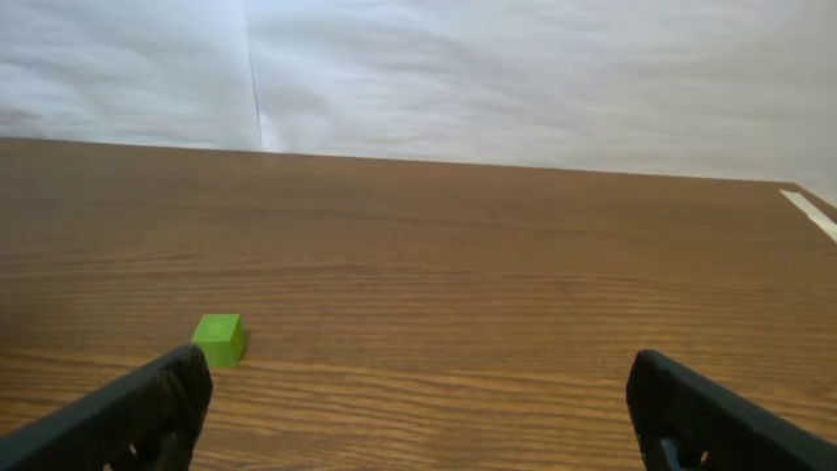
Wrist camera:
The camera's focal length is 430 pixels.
(1) Relative to the gripper, how far over to the left or right is the small green cube? In cm, please. Leave out the unit. Use signs: + is right.
Solution: -13.9
(2) What's the range from the camera to the small green cube? In cm, please. Leave out the unit.
Solution: 29.3
